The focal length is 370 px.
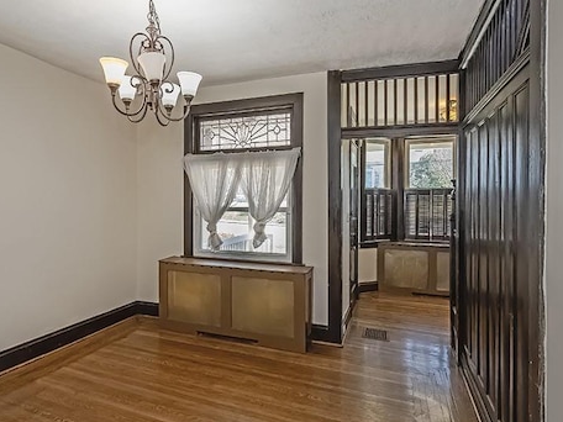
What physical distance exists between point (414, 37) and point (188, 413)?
10.6 feet

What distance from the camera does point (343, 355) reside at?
3504mm

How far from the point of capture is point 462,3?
2.47m

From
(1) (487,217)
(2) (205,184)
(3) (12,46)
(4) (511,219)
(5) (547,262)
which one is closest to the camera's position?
(5) (547,262)

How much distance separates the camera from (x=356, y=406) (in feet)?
8.77

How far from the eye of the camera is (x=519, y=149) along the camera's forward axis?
1783 millimetres

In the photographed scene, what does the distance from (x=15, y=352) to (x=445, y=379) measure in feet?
11.6

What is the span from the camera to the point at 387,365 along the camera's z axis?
3.32 meters

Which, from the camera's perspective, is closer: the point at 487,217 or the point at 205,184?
the point at 487,217

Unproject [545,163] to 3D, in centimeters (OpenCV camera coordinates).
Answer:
(93, -17, 141)

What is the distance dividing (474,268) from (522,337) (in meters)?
1.12

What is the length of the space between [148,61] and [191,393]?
2307mm

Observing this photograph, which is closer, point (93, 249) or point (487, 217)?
point (487, 217)

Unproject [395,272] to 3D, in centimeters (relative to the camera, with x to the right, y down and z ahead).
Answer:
(163, 87, 560)

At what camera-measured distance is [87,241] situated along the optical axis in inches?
150

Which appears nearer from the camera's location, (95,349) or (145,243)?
(95,349)

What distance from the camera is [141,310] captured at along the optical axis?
4488 millimetres

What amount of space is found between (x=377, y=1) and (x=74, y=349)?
385 cm

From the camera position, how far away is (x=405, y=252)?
5573mm

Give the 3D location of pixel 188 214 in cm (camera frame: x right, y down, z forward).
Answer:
(-109, 3, 427)

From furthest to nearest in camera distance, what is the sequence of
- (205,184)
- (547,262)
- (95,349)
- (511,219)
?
(205,184)
(95,349)
(511,219)
(547,262)

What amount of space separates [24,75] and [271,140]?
2383mm

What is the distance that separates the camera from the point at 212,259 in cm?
416
